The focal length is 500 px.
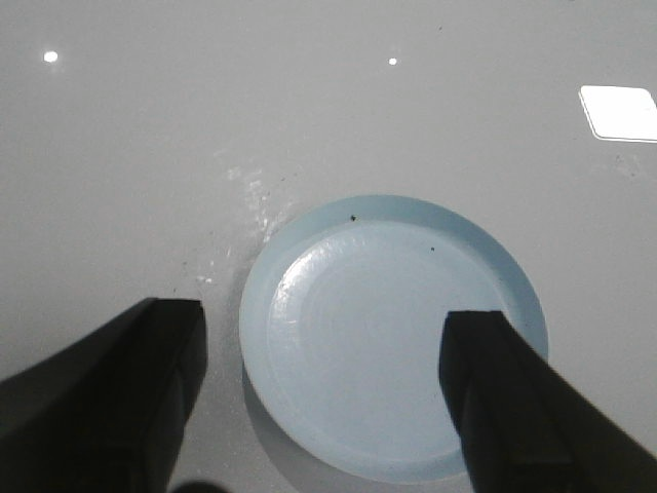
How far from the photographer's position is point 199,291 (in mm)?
328

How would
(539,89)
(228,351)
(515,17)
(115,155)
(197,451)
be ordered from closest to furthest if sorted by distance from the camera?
(197,451)
(228,351)
(115,155)
(539,89)
(515,17)

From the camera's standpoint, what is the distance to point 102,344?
88 millimetres

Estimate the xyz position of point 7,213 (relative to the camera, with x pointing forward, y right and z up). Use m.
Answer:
(0.356, -0.226, 0.007)

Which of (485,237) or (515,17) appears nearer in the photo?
(485,237)

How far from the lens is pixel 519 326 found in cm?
32.6

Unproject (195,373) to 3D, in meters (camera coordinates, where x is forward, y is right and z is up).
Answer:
(0.101, -0.027, -0.030)

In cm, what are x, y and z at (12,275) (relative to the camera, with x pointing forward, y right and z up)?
(32.9, -20.5, -3.4)

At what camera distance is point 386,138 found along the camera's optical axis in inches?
16.45

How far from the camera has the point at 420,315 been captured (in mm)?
327

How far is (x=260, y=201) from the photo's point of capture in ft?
1.224

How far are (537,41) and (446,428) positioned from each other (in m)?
0.393

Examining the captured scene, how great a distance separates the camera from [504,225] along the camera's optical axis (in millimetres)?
372

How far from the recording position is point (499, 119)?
436 mm

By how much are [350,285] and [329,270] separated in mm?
18

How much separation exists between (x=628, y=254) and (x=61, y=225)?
1.315 feet

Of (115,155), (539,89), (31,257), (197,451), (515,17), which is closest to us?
(197,451)

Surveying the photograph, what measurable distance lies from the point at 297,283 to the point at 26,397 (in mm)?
263

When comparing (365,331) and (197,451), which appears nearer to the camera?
(197,451)

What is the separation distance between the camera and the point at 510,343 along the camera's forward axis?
0.320 ft

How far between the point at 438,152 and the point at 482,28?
184 mm

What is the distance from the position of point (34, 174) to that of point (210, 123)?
0.136 metres

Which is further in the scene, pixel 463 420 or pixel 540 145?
pixel 540 145
